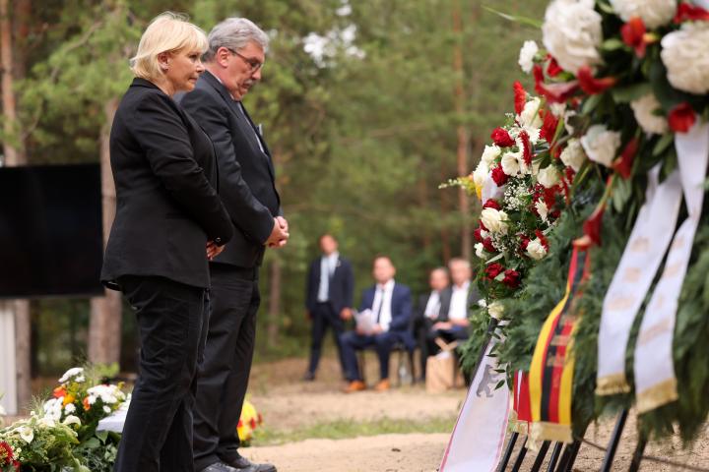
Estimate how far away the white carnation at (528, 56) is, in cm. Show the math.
Edges: (533, 40), (522, 70)
Physical size ≈ 11.3 cm
Apparent size = √((533 - 522)² + (70 - 40)²) = 32 px
Focal length ≈ 1080 px
Depth = focal length · physical size / apparent size = 1080 · 11.3 / 32 = 381.4 cm
